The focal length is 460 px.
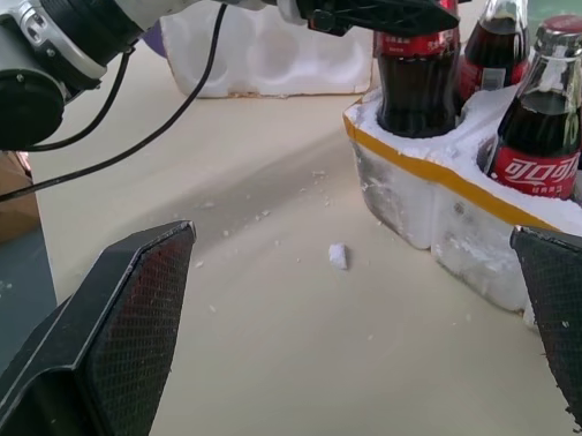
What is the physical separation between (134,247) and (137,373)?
0.022 m

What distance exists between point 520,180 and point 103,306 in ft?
0.856

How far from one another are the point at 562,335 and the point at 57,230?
1.519 ft

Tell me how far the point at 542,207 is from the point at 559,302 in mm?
190

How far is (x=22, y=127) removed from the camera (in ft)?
0.972

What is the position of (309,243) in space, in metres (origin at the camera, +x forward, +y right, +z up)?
(0.398, 0.016, -0.023)

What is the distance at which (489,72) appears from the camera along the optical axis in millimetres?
340

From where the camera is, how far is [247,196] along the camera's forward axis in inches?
17.81

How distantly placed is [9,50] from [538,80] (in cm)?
31.7

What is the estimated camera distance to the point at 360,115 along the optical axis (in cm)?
34.1

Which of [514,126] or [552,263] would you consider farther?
[514,126]

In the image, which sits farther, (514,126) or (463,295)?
(463,295)

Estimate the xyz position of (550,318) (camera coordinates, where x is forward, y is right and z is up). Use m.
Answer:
(0.087, 0.049, -0.019)

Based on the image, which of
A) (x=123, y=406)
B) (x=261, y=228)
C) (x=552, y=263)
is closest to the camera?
(x=123, y=406)

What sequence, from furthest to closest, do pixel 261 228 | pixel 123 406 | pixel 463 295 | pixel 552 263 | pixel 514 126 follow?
pixel 261 228 > pixel 463 295 > pixel 514 126 > pixel 552 263 > pixel 123 406

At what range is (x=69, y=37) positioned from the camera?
11.67 inches

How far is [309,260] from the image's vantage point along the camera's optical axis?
0.385 m

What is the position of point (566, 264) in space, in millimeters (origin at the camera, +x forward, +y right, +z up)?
(82, 50, -8)

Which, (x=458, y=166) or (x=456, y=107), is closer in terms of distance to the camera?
(x=458, y=166)

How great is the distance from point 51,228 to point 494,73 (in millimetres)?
426

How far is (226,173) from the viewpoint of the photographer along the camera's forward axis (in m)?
0.485

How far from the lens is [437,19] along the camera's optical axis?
27.3 cm

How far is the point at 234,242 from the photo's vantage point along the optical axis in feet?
1.339
